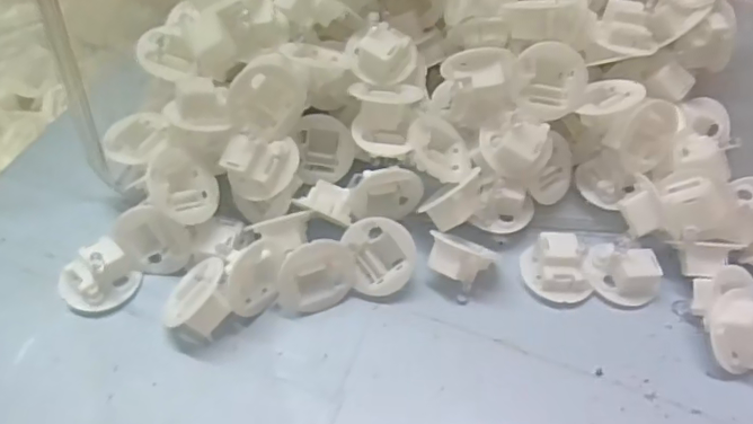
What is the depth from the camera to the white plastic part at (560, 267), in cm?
28.0
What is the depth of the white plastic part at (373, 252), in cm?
27.9
